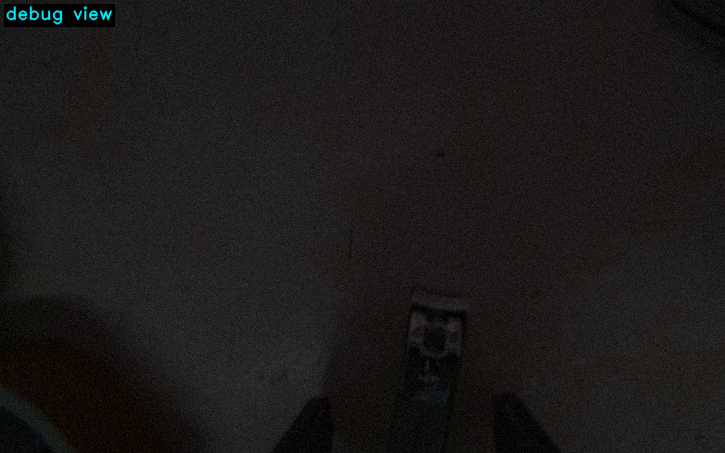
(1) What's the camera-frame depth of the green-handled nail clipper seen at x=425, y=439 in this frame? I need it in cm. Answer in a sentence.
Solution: As far as I can tell, the green-handled nail clipper seen at x=425, y=439 is 9.5 centimeters from the camera.
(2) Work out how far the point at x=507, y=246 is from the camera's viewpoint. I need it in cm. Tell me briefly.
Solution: The point at x=507, y=246 sits 9.2 centimeters from the camera.
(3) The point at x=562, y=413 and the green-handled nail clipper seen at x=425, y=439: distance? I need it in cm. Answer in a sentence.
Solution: A straight line from the point at x=562, y=413 to the green-handled nail clipper seen at x=425, y=439 would be 4.2 centimeters long.
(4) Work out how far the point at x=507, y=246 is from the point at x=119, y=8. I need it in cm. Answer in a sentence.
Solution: distance from the point at x=507, y=246 to the point at x=119, y=8 is roughly 11.8 centimeters
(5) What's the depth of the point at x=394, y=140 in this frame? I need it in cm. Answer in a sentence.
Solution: From the lens, the point at x=394, y=140 is about 9.3 centimeters away.
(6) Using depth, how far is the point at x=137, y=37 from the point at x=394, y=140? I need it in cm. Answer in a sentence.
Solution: As the crow flies, the point at x=137, y=37 to the point at x=394, y=140 is 7.2 centimeters.
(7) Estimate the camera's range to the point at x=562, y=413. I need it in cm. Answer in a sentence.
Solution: Relative to the camera, the point at x=562, y=413 sits at a depth of 9.6 centimeters.
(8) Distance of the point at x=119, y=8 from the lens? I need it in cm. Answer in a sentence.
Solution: From where the picture was taken, the point at x=119, y=8 is about 9.9 centimeters away.
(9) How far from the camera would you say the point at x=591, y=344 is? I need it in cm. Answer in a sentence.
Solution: In this image, the depth of the point at x=591, y=344 is roughly 9.2 centimeters.
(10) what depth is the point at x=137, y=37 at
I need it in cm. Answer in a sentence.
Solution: The point at x=137, y=37 appears at a camera distance of 9.9 centimeters.
